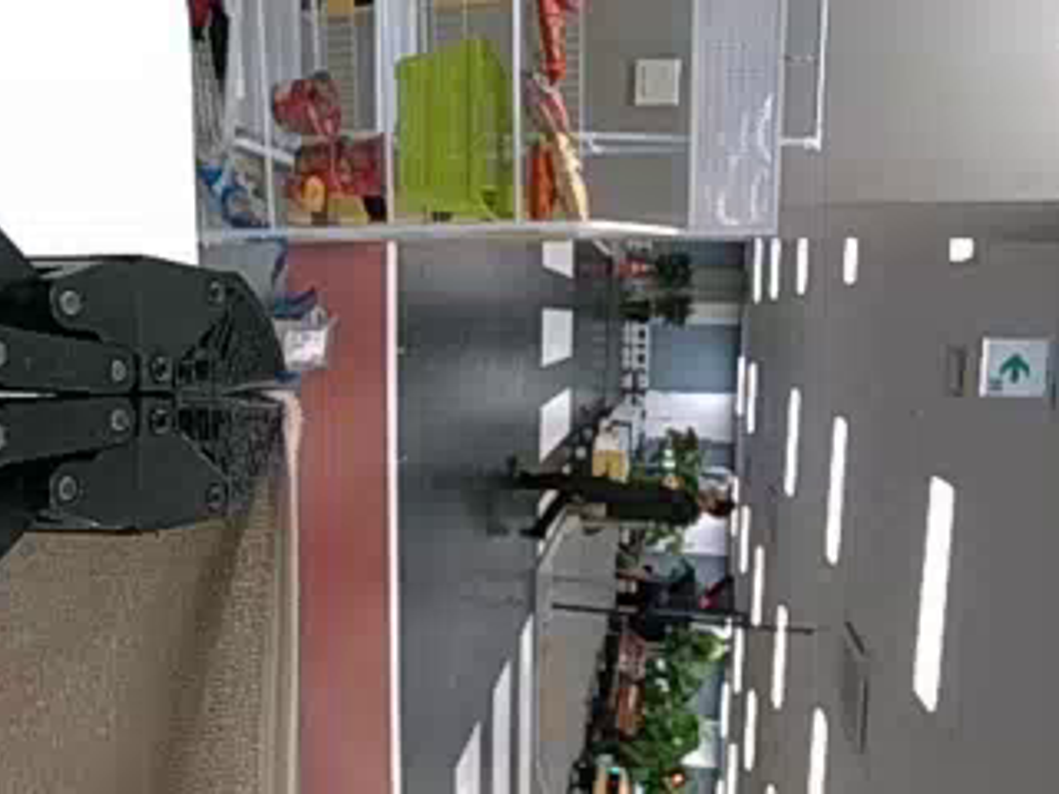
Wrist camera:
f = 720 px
Query: How far into the scene is the white sign @ x=1014, y=362, counting from the camera?
Result: around 2.75 metres
Query: 0.6 metres of clearance, enough for the white sign @ x=1014, y=362?
Result: yes
